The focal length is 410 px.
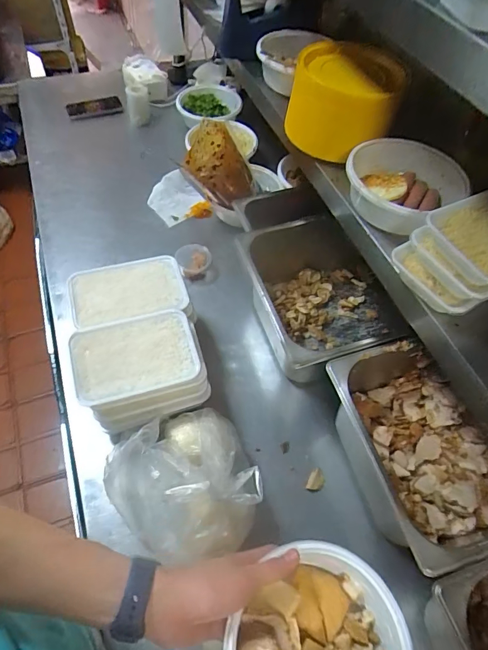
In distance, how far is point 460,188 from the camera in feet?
2.039

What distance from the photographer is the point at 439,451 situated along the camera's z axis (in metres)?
0.594

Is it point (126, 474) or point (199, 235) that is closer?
point (126, 474)

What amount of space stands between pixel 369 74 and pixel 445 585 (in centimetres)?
71.6

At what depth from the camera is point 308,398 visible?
2.310 ft

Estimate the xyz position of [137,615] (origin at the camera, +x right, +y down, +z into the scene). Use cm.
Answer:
(-8.5, 23.2, 32.8)

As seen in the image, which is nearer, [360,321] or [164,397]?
[164,397]

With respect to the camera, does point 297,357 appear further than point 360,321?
No

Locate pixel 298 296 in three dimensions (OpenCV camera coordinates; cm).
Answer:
(10.5, -5.4, 78.3)

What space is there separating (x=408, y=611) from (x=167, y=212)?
851 millimetres

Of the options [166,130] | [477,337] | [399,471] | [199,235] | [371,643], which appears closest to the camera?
[371,643]

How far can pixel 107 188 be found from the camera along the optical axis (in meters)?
1.032

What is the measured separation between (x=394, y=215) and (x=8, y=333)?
159.0cm

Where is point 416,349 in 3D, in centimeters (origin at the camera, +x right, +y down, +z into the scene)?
(24.7, 3.5, 58.8)

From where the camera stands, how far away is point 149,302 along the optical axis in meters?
0.619

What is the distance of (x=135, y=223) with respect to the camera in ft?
3.071

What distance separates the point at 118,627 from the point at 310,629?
192 mm

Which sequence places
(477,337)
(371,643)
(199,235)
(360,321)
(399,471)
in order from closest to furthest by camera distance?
(371,643) < (477,337) < (399,471) < (360,321) < (199,235)

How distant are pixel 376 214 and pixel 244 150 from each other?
1.975 feet

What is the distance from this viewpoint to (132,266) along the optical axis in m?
0.663

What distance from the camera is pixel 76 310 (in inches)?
23.72

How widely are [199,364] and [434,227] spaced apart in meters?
0.343

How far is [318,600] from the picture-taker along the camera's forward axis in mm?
412
